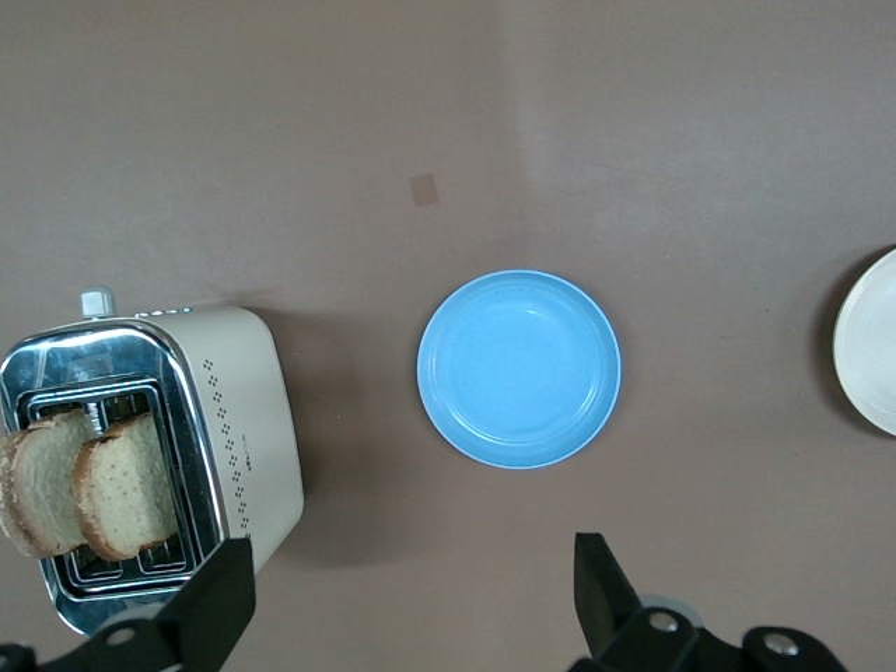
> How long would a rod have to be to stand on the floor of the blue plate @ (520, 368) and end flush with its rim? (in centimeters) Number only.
1.2
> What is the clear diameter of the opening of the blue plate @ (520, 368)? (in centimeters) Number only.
18.8
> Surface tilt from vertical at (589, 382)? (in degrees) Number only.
80
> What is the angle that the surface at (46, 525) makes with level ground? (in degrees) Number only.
82
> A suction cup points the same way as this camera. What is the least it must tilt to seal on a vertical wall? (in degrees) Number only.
82
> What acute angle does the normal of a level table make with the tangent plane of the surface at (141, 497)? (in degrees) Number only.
12
